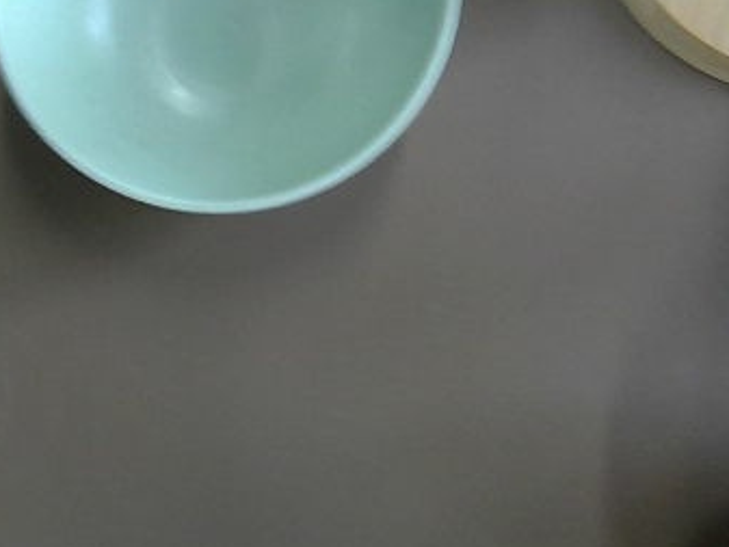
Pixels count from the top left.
**Check: the spot at pixel (472,104) nearer than 20in to camera?
Options: Yes | No**
Yes

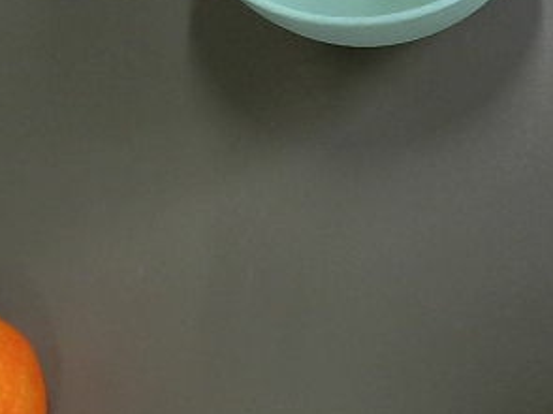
**Check: the spot at pixel (98,49) nearer than 9in to camera?
Options: Yes | No**
No

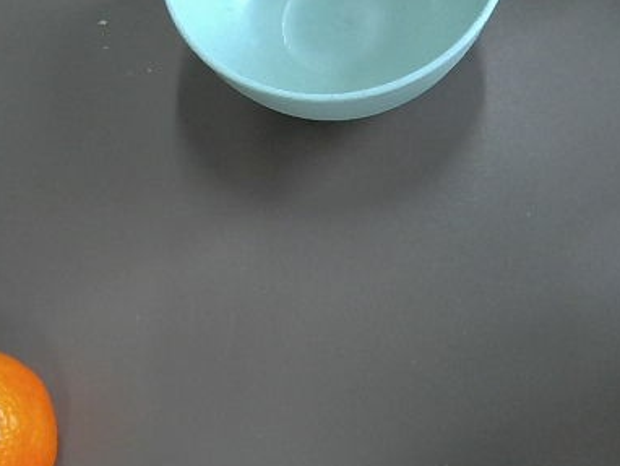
**Check: the spot at pixel (447,319) nearer than 8.9in to camera?
Options: No | Yes**
No

